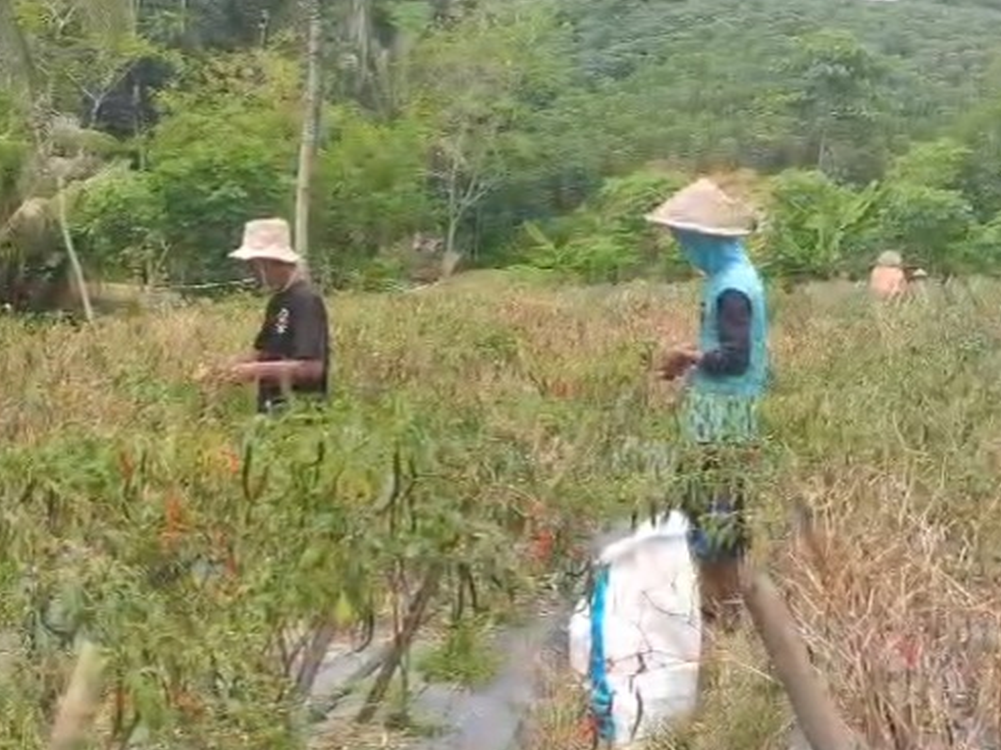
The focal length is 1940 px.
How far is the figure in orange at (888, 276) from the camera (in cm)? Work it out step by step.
Opposite edges: (888, 249), (888, 298)
True size: about 34.1 cm
Size in pixels = 298 - 249 = 49 px
Distance from the camera = focal length * true size / size in pixels = 1940 * 34.1 / 49 = 1350.1 cm
